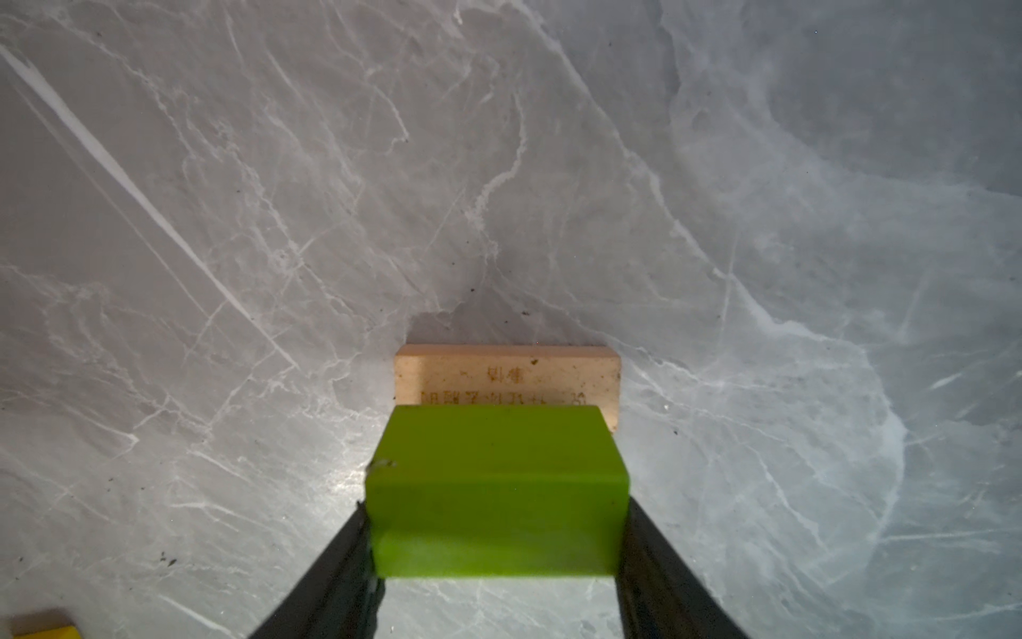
In the real world, the longest dimension of the green bar at x=498, y=486 is about 6 cm.
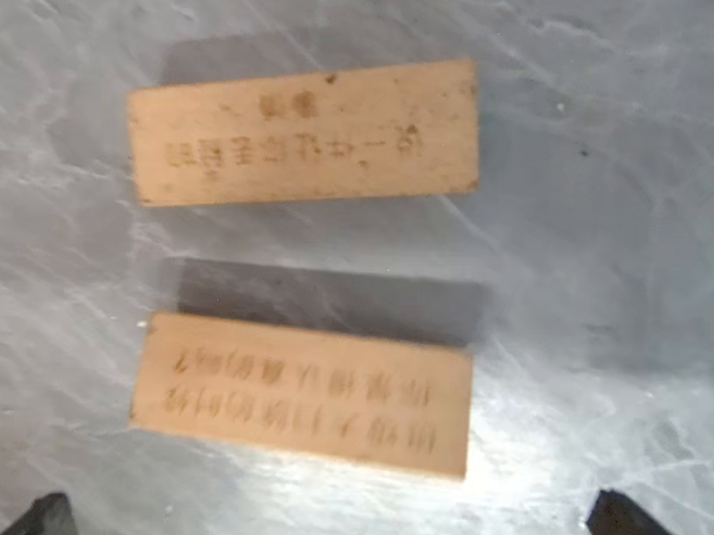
In the real world, the longest dimension of the tan plank at x=378, y=131 is about 7 cm.
